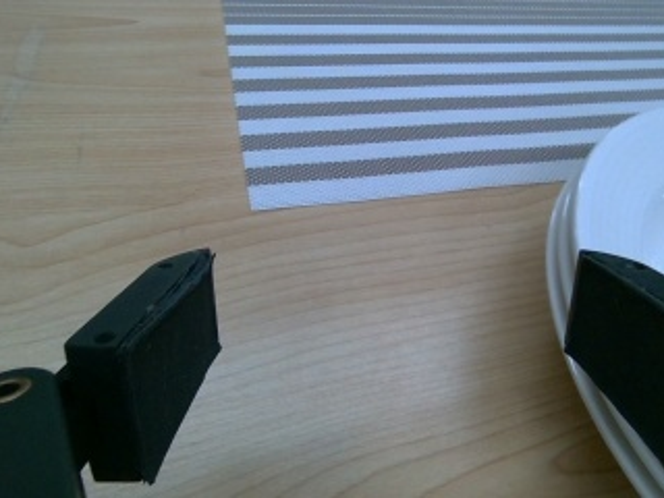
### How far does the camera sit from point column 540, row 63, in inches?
11.8 inches

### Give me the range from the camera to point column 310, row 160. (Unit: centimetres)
21.6 centimetres

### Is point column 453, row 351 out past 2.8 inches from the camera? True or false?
true

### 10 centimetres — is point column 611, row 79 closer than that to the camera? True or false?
false

